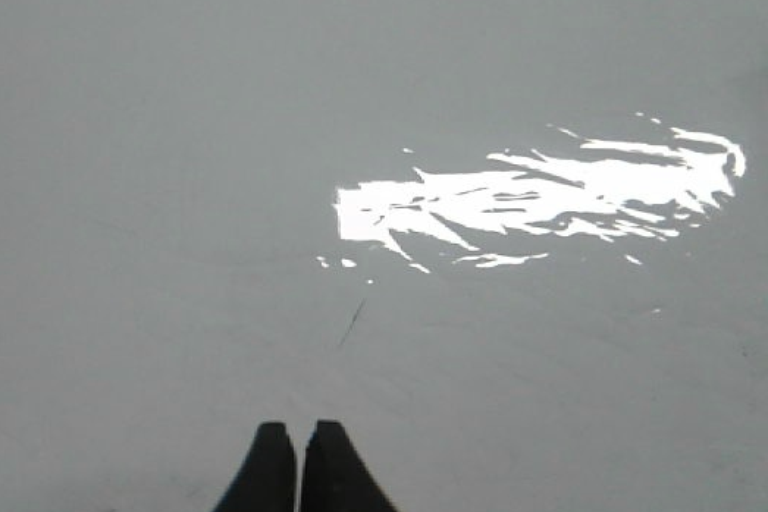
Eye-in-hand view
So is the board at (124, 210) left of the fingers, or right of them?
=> left
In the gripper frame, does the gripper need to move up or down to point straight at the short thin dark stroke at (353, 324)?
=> down
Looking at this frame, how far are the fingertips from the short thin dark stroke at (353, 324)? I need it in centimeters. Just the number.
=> 10.3
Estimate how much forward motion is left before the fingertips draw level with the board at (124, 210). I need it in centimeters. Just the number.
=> 13.1
